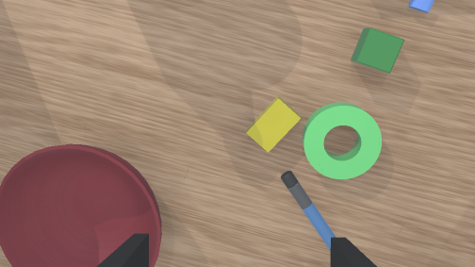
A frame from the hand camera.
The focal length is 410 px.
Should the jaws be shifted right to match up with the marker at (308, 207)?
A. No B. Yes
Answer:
B.
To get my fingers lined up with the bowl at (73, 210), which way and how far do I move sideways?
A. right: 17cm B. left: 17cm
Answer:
B.
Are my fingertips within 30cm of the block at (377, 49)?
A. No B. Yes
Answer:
B.
